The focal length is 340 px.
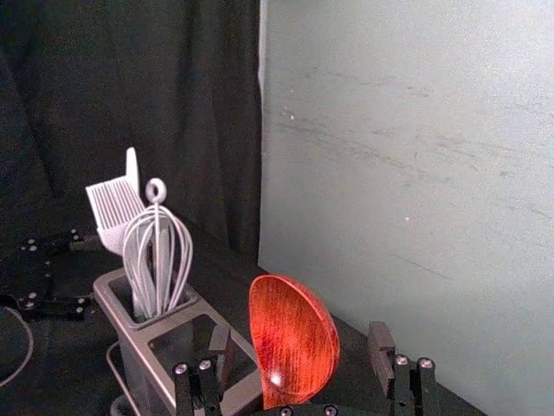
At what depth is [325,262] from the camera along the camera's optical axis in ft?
2.87

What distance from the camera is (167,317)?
24.3 centimetres

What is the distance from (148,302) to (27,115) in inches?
23.31

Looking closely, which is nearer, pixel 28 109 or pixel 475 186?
pixel 475 186

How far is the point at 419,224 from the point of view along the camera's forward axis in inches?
26.39

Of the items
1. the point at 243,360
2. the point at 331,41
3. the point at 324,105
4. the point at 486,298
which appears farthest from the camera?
the point at 324,105

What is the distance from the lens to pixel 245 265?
59.7 centimetres

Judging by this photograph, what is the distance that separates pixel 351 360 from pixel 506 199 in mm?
371

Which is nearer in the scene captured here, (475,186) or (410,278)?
(475,186)

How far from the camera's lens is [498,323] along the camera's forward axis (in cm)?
62.2

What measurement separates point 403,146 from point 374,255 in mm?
255

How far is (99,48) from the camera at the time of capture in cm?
65.8

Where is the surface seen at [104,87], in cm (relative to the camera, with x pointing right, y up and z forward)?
(-35.2, 24.9, 69.1)

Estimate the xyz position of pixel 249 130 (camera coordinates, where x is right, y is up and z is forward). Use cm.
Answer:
(-6.6, 19.4, 84.5)

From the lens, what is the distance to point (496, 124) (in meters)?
0.53

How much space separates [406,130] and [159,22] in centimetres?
53.4

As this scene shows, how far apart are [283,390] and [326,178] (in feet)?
2.10

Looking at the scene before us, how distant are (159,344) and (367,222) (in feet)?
1.97

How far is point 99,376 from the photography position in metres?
0.37

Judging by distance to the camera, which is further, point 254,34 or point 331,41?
point 254,34

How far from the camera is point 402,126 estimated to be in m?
0.64

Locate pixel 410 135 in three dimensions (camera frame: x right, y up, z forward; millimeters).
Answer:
(248, 135, 629)

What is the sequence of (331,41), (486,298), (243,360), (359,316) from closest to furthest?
(243,360) → (486,298) → (331,41) → (359,316)
